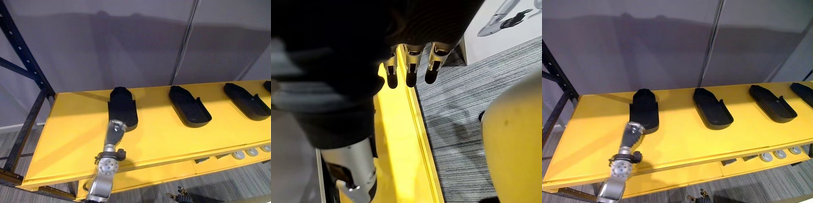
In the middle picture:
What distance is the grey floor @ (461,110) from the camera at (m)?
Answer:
0.520 m.
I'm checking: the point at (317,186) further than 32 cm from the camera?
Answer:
Yes.
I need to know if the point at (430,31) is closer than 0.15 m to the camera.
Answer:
Yes.
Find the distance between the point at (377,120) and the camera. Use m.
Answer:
0.510 m.
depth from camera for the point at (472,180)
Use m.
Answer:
0.491 m.
